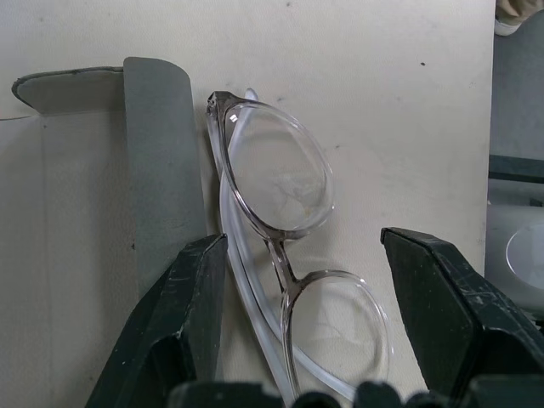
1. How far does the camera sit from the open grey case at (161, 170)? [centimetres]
10.3 centimetres.
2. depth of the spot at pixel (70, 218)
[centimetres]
11.7 centimetres.
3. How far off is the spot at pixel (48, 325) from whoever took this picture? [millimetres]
108 millimetres.
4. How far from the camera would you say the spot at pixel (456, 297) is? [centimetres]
6.6 centimetres.
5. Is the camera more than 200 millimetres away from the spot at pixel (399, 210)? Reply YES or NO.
NO.
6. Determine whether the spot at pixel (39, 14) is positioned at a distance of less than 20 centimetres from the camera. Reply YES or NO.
YES.
